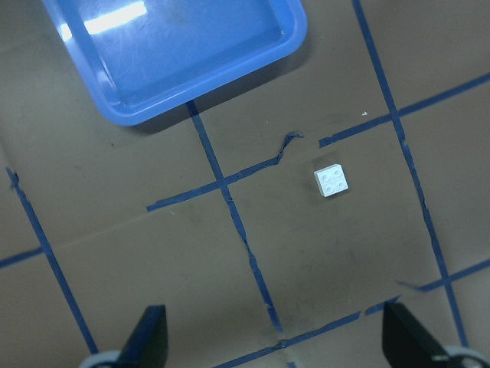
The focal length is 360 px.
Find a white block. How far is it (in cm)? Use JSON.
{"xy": [331, 178], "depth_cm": 44.4}
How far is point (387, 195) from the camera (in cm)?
46.9
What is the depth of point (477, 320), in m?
0.496
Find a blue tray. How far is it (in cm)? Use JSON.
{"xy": [147, 57], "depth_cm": 43.4}
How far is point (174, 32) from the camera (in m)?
0.432
